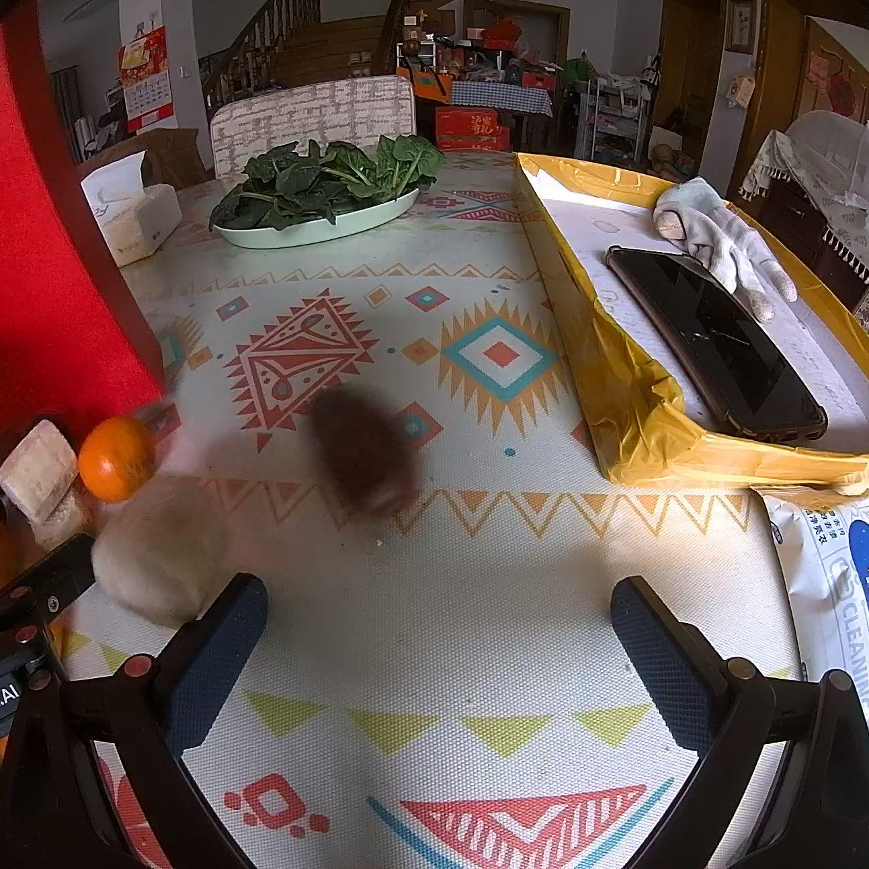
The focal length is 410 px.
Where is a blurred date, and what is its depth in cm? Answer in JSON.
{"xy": [363, 460], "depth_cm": 14.1}
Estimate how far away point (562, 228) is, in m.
0.26
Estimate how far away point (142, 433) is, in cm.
12.1
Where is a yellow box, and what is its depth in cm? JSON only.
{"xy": [640, 412], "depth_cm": 10.7}
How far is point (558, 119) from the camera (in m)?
2.50
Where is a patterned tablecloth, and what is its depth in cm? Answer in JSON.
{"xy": [480, 599], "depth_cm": 11.3}
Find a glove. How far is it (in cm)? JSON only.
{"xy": [721, 241], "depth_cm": 21.4}
